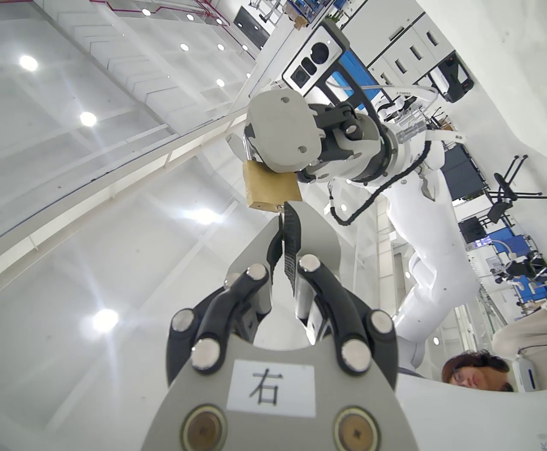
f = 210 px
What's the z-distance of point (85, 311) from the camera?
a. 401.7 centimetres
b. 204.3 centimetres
b. 204.3 centimetres
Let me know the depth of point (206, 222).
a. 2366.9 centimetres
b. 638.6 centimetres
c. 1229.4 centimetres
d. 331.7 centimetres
d. 331.7 centimetres
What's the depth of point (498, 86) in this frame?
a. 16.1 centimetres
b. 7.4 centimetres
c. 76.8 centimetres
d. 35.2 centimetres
d. 35.2 centimetres
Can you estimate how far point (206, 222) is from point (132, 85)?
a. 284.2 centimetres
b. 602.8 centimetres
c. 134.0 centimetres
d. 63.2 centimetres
a. 284.2 centimetres
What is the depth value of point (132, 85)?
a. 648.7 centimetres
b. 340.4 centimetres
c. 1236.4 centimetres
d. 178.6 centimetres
b. 340.4 centimetres
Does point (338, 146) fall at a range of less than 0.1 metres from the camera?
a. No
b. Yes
a. No
